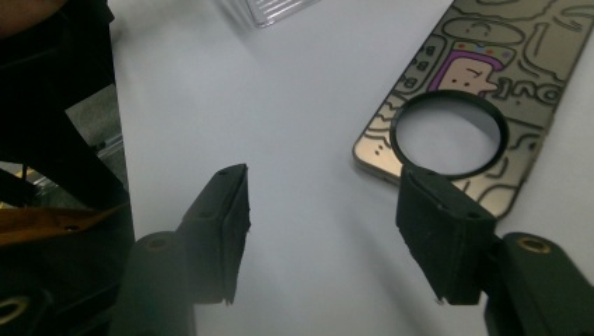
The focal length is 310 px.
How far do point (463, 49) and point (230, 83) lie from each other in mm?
162

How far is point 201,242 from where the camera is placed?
0.069 metres

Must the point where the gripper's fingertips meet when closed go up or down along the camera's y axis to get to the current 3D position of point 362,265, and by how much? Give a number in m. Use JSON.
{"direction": "down", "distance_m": 0.040}

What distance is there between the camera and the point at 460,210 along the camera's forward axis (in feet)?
0.237

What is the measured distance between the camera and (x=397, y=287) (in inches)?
5.32

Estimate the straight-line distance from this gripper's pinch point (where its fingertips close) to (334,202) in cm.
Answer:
5.4

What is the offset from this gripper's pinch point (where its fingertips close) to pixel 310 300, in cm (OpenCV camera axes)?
(-0.2, 5.5, 3.0)

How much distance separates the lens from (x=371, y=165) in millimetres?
160

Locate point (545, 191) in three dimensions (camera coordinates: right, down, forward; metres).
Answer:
(0.115, 0.011, 0.140)

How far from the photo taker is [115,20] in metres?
0.355

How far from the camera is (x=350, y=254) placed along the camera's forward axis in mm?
148

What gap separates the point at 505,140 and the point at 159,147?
21.5cm

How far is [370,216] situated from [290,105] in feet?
0.314

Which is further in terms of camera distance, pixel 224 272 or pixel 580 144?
pixel 580 144

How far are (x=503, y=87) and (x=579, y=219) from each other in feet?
0.236

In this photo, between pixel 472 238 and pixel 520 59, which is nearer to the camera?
pixel 472 238

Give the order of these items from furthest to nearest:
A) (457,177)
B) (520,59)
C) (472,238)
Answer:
(520,59) → (457,177) → (472,238)

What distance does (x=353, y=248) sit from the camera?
0.488ft

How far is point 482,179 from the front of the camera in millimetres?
140

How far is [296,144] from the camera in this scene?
0.190 meters

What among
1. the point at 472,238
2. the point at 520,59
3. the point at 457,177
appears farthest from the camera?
the point at 520,59

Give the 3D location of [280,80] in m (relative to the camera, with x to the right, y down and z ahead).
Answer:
(-0.012, -0.064, 0.224)

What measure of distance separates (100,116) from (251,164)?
69.77 inches

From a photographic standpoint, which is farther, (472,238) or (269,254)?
(269,254)

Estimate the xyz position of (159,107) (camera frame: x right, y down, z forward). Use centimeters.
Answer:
(-11.2, -4.9, 24.6)

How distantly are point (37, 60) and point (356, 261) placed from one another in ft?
1.043

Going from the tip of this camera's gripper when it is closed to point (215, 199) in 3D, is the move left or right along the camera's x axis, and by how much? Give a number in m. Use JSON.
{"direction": "left", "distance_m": 0.030}
